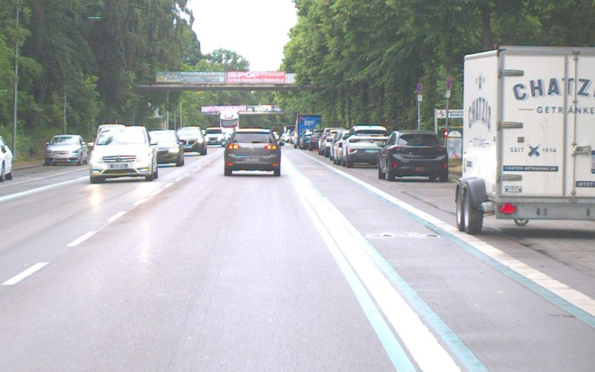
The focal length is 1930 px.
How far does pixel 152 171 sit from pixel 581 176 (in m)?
29.8

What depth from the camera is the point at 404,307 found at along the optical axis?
16.0 m

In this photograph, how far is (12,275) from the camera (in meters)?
18.8

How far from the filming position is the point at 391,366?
12.1 m

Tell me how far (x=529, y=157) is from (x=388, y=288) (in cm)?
813

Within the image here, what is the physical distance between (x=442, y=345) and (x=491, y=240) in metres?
12.5

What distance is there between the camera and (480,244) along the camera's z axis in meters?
24.6

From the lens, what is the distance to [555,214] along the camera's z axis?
2553 centimetres

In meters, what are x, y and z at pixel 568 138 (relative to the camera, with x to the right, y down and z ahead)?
(3.57, -0.62, 25.48)

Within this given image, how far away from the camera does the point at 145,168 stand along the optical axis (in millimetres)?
53964

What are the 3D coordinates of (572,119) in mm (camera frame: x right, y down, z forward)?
(3617, -875, 25469)

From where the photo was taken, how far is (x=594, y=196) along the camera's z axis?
25552mm

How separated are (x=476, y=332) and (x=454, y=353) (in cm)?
125

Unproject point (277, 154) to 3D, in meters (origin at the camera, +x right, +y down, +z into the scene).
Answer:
(-0.60, -0.95, 58.04)

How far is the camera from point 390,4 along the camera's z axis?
232ft

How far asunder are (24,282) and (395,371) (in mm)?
6869

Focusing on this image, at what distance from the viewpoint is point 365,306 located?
52.1ft
